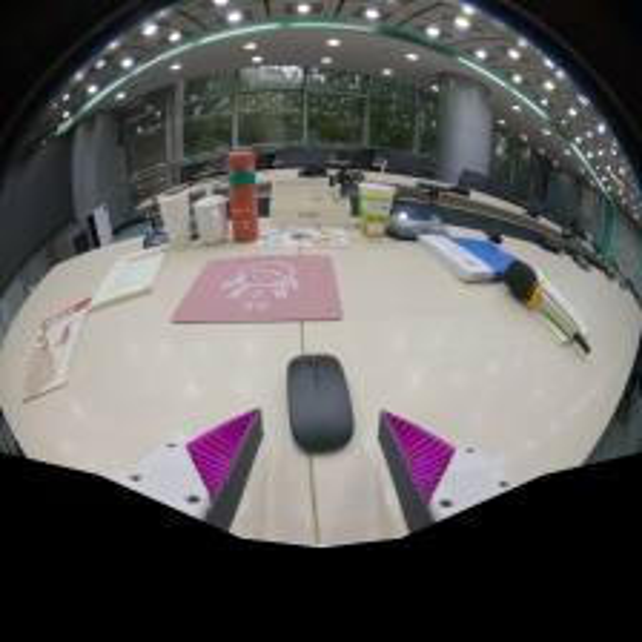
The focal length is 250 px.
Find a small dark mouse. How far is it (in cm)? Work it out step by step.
Pixel: (319, 405)
Endpoints: (290, 404), (351, 404)
Size in pixels = 351 - 290 = 61 px
Actual size ≈ 5.4 cm
Depth = focal length · actual size / size in pixels = 250 · 5.4 / 61 = 22.1 cm
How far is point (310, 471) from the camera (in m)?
0.19
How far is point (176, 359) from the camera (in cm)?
27.7
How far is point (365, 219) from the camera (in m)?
0.55
